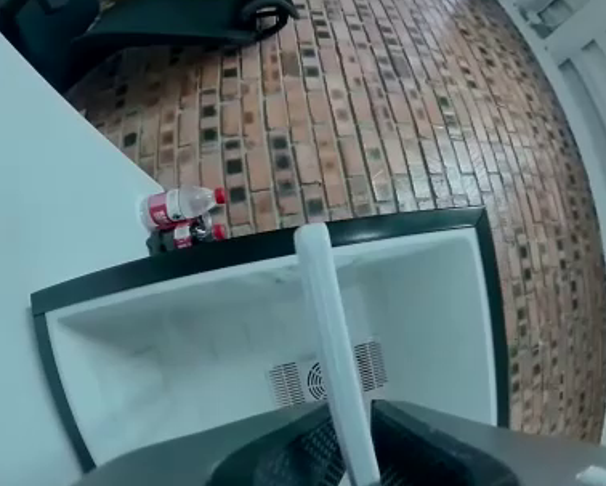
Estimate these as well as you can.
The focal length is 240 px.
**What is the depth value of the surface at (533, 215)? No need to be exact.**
Looks like 61cm.

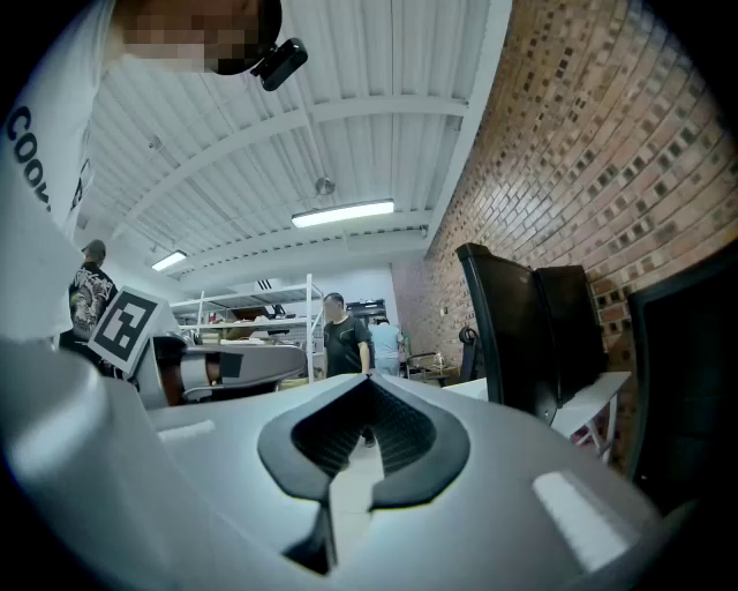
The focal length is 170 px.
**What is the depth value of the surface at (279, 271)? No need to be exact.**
Looks like 287cm.

